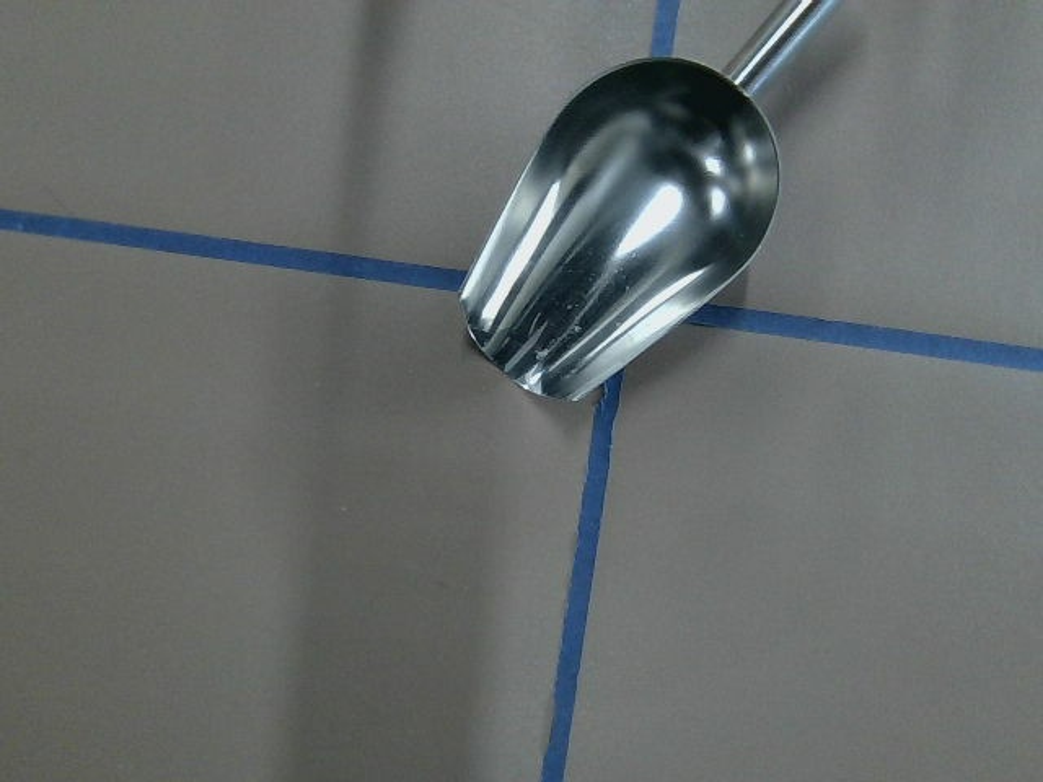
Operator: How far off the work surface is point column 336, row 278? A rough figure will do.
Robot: 0 centimeters
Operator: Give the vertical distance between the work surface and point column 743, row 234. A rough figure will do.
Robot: 3 centimeters
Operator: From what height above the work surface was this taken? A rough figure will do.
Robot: 34 centimeters
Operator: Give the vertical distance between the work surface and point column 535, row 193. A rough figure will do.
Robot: 3 centimeters
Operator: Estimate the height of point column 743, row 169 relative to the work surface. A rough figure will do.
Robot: 4 centimeters
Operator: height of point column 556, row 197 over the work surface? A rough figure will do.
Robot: 3 centimeters
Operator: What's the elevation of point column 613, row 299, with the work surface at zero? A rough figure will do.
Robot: 2 centimeters
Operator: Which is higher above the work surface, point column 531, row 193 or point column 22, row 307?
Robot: point column 531, row 193
